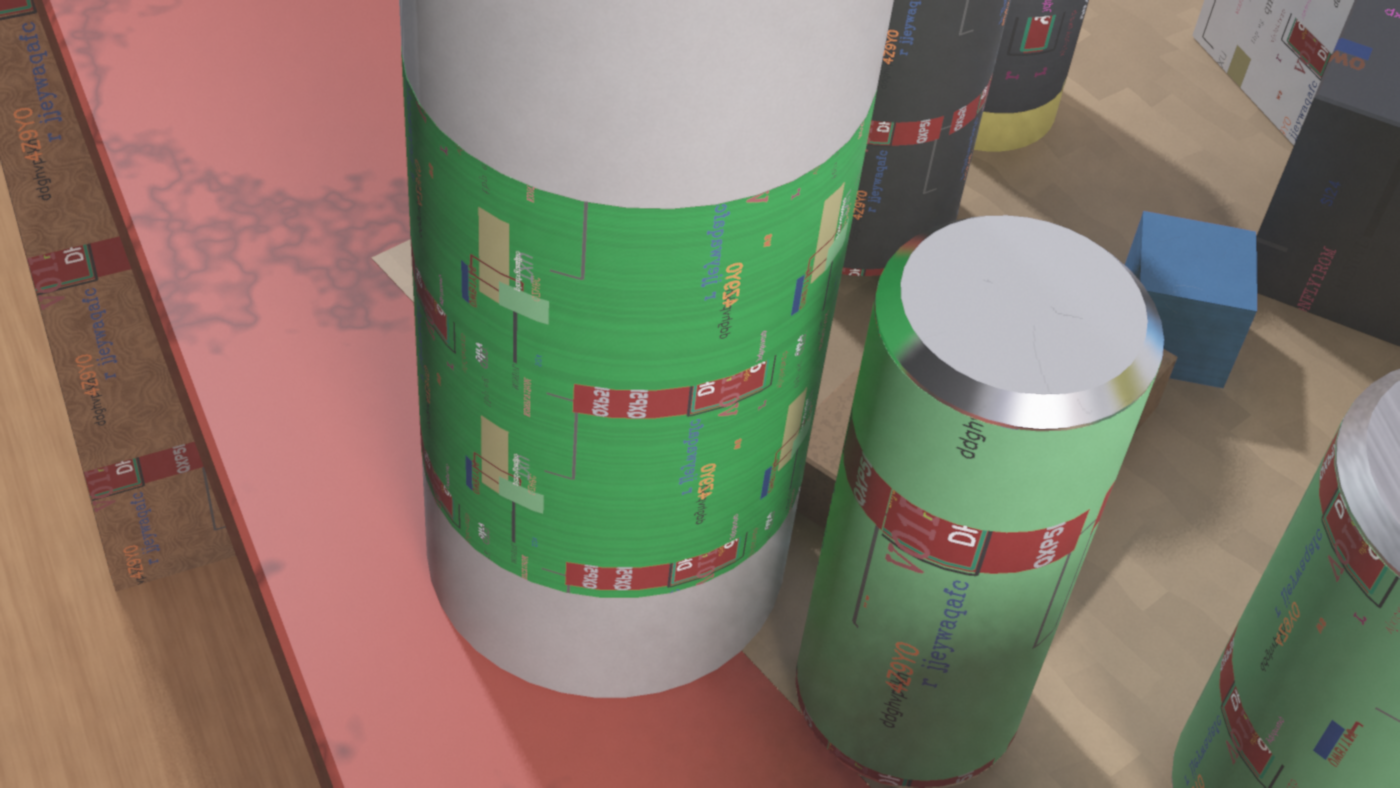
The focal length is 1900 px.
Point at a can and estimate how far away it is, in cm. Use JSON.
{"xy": [969, 491], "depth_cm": 34.5}
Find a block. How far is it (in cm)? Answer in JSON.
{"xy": [1198, 291], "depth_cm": 49.8}
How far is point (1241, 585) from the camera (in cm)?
47.4
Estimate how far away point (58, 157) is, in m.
1.142
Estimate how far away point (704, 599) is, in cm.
41.8
